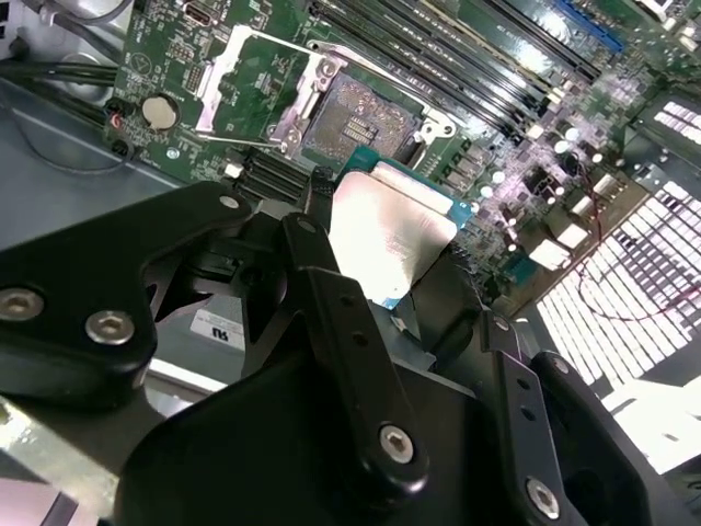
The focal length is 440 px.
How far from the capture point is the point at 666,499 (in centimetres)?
8.1

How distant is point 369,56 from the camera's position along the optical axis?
0.25m

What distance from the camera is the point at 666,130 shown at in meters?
0.25

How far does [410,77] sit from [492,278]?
0.16m

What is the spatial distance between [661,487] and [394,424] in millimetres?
60

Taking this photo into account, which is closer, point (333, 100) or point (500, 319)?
point (500, 319)

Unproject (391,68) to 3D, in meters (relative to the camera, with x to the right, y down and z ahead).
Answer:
(0.025, -0.111, 0.250)

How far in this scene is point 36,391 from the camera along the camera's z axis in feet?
0.18

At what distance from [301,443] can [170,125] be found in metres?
0.26

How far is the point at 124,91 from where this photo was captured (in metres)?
0.26

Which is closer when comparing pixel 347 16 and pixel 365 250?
pixel 365 250

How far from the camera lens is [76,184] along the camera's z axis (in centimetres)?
24.6

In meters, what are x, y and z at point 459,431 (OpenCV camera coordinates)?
(0.020, 0.031, 0.079)

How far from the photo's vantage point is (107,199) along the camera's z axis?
0.25 metres

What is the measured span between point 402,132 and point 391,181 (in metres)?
0.14

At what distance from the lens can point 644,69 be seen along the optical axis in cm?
24.9

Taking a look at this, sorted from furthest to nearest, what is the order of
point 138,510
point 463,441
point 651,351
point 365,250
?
point 651,351, point 365,250, point 463,441, point 138,510

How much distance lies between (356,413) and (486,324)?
64 mm

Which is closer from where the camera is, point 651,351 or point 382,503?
point 382,503

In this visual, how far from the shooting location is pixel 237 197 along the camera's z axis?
0.349 feet

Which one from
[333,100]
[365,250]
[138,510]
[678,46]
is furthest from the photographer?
[333,100]

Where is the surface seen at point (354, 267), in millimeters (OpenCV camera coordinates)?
(2, 3, 155)

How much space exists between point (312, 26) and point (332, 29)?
11 mm
